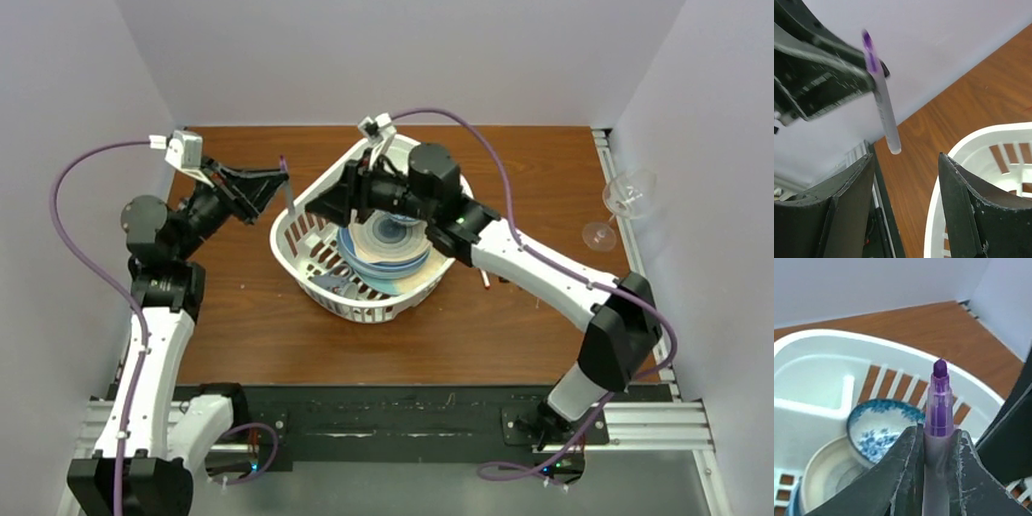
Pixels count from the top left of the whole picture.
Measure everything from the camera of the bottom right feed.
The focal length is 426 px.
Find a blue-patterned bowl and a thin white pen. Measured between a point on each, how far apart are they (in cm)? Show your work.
Blue-patterned bowl: pixel (878, 426), depth ≈ 53.1 cm
Thin white pen: pixel (935, 420), depth ≈ 14.0 cm
Gap across the image ≈ 10.9 cm
Depth gap = 53.1 - 14.0 = 39.1 cm
Straight-line distance = √(gap across the image² + depth gap²) = √(10.9² + 39.1²) = 40.6 cm
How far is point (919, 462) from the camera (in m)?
0.125
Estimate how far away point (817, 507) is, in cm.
8.0
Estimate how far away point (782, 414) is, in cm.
47.2
